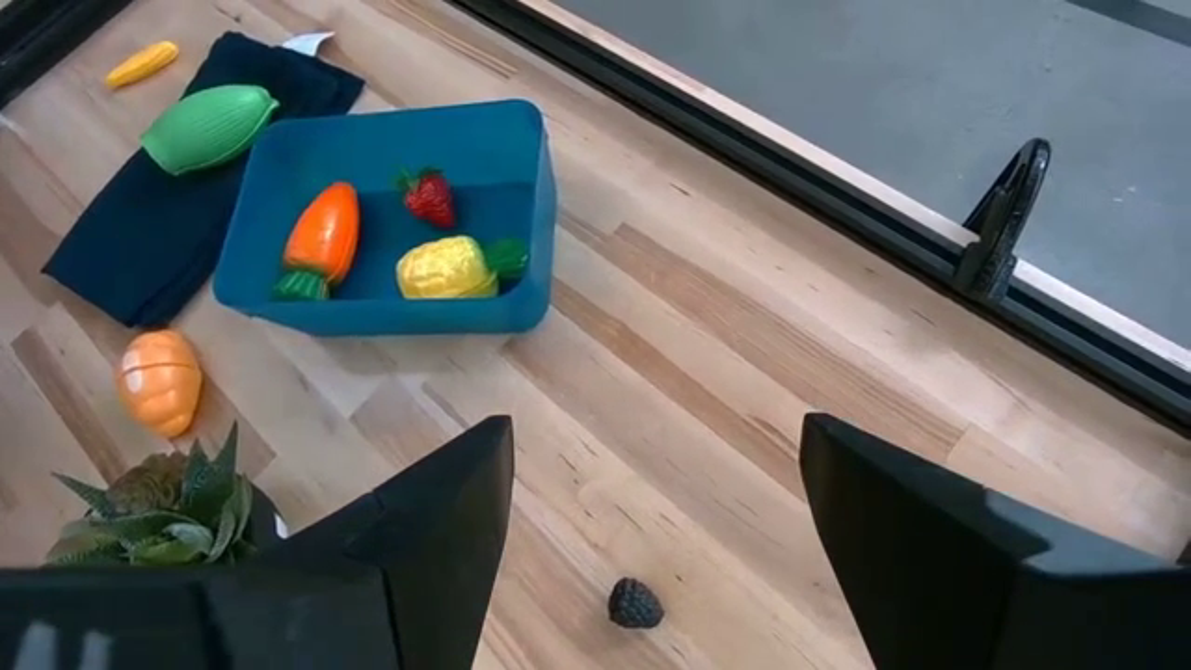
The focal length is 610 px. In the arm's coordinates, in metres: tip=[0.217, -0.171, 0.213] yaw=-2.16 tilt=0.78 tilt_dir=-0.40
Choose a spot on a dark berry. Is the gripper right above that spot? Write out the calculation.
Dark berry: pixel (635, 602)
Where the gripper would land: (704, 538)
Offset right in the image ≈ -0.035 m
Offset up in the image ≈ -0.031 m
Image right, in the arm's axes = (cos(yaw), sin(yaw)) = (cos(-2.16), sin(-2.16)) = (-0.556, -0.831)
Image up, in the arm's axes = (-sin(yaw), cos(yaw)) = (0.831, -0.556)
Move = offset right × image right + offset up × image up = -0.035 × (-0.556, -0.831) + (-0.031) × (0.831, -0.556) = (-0.006, 0.046) m
Goal = tip + move = (0.217, -0.171) + (-0.006, 0.046) = (0.211, -0.125) m
Length of the move = √((-0.006)² + 0.046²) = 0.046 m
Lined up (within 0.02 m)? 0.046 ≥ 0.02, so no
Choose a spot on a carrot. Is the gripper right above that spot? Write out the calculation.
Carrot: pixel (321, 233)
Where the gripper would land: (704, 538)
Offset right in the image ≈ -0.225 m
Offset up in the image ≈ 0.179 m
Image right, in the arm's axes = (cos(yaw), sin(yaw)) = (cos(-2.16), sin(-2.16)) = (-0.556, -0.831)
Image up, in the arm's axes = (-sin(yaw), cos(yaw)) = (0.831, -0.556)
Move = offset right × image right + offset up × image up = -0.225 × (-0.556, -0.831) + 0.179 × (0.831, -0.556) = (0.274, 0.087) m
Goal = tip + move = (0.217, -0.171) + (0.274, 0.087) = (0.491, -0.084) m
Length of the move = √(0.274² + 0.087²) = 0.287 m
Lined up (within 0.02 m)? 0.287 ≥ 0.02, so no
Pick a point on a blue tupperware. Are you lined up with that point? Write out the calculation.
Blue tupperware: pixel (373, 308)
Where the gripper would land: (704, 538)
Offset right in the image ≈ -0.170 m
Offset up in the image ≈ 0.115 m
Image right, in the arm's axes = (cos(yaw), sin(yaw)) = (cos(-2.16), sin(-2.16)) = (-0.556, -0.831)
Image up, in the arm's axes = (-sin(yaw), cos(yaw)) = (0.831, -0.556)
Move = offset right × image right + offset up × image up = -0.170 × (-0.556, -0.831) + 0.115 × (0.831, -0.556) = (0.190, 0.077) m
Goal = tip + move = (0.217, -0.171) + (0.190, 0.077) = (0.407, -0.094) m
Length of the move = √(0.190² + 0.077²) = 0.205 m
Lined up (within 0.02 m)? 0.205 ≥ 0.02, so no
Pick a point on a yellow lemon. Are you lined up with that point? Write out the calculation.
Yellow lemon: pixel (447, 270)
Where the gripper would land: (704, 538)
Offset right in the image ≈ -0.132 m
Offset up in the image ≈ 0.139 m
Image right, in the arm's axes = (cos(yaw), sin(yaw)) = (cos(-2.16), sin(-2.16)) = (-0.556, -0.831)
Image up, in the arm's axes = (-sin(yaw), cos(yaw)) = (0.831, -0.556)
Move = offset right × image right + offset up × image up = -0.132 × (-0.556, -0.831) + 0.139 × (0.831, -0.556) = (0.189, 0.032) m
Goal = tip + move = (0.217, -0.171) + (0.189, 0.032) = (0.406, -0.139) m
Length of the move = √(0.189² + 0.032²) = 0.192 m
Lined up (within 0.02 m)? 0.192 ≥ 0.02, so no
